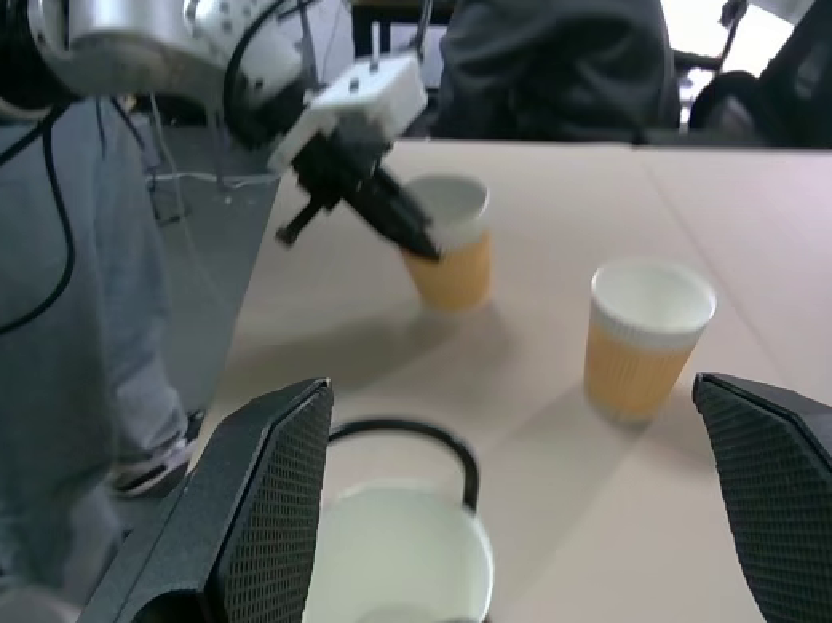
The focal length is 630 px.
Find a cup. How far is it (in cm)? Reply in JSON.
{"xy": [653, 307], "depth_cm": 40.3}
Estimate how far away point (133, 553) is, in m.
0.062
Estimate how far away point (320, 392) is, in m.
0.101
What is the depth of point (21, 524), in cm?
78.7
